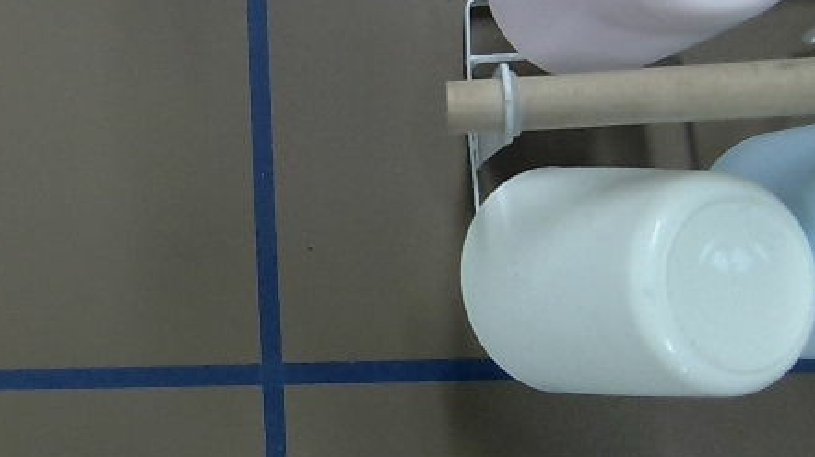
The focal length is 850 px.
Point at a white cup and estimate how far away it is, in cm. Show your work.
Location: (614, 281)
Edges: (638, 170), (638, 395)
Apparent size = 395 - 170 = 225 px
Actual size ≈ 6.1 cm
Depth = focal length * actual size / apparent size = 850 * 6.1 / 225 = 23.0 cm
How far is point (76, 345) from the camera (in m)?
0.408
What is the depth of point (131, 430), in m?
0.401
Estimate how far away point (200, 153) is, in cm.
40.4
